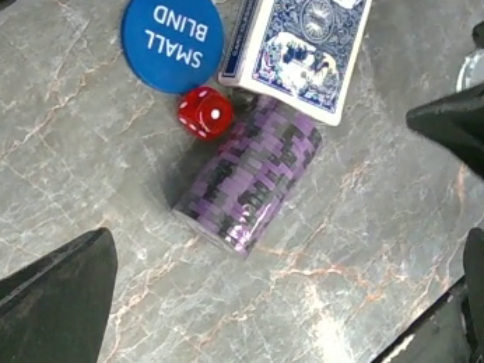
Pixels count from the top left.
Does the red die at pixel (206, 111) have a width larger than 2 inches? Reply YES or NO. NO
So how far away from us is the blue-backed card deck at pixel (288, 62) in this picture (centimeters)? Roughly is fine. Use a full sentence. The blue-backed card deck at pixel (288, 62) is at a depth of 29 centimeters.
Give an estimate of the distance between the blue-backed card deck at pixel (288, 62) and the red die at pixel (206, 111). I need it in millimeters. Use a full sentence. As the crow flies, the blue-backed card deck at pixel (288, 62) to the red die at pixel (206, 111) is 49 millimeters.
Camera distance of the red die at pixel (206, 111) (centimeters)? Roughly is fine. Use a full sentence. From the viewpoint of this photo, the red die at pixel (206, 111) is 26 centimeters away.
